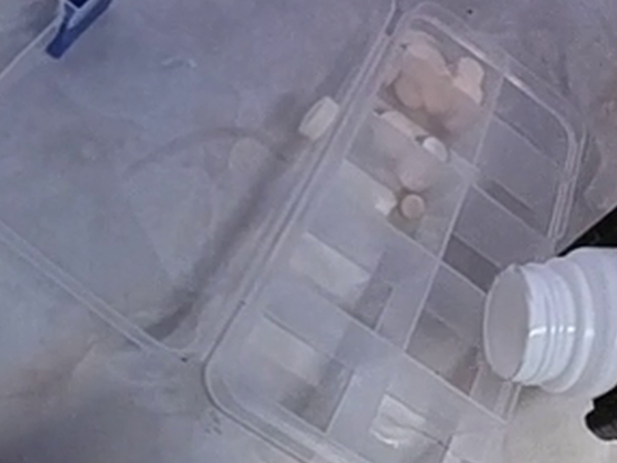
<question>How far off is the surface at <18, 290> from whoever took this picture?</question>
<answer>approx. 14.9 centimetres</answer>
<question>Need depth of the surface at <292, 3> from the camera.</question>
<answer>approx. 21.3 centimetres</answer>
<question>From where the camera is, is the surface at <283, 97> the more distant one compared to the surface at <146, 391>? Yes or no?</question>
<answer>yes</answer>
